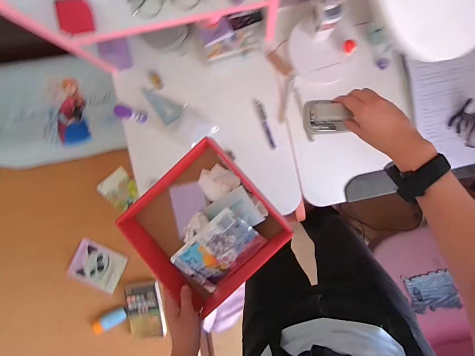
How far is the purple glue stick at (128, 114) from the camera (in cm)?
65.6
